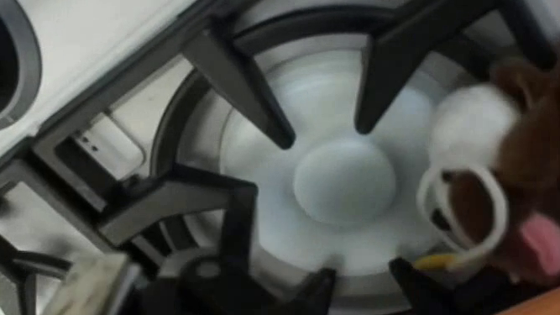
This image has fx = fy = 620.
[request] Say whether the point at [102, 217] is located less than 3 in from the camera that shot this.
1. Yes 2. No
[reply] 2
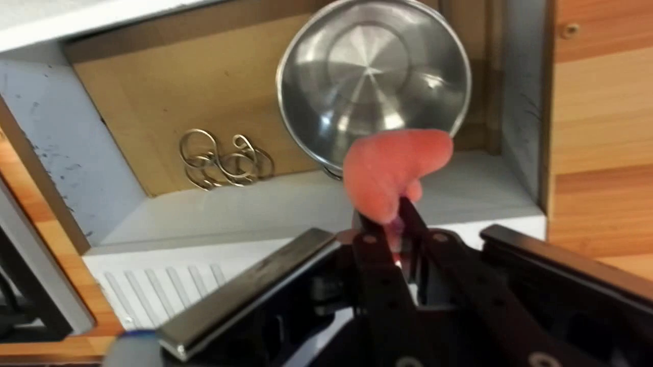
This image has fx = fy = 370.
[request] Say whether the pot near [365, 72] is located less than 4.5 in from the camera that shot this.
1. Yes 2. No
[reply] 2
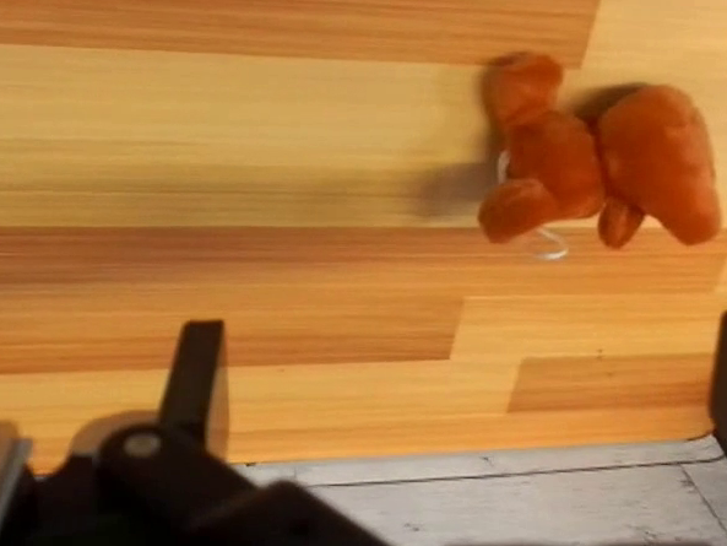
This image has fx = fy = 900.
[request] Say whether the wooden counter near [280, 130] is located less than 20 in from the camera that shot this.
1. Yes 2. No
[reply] 1
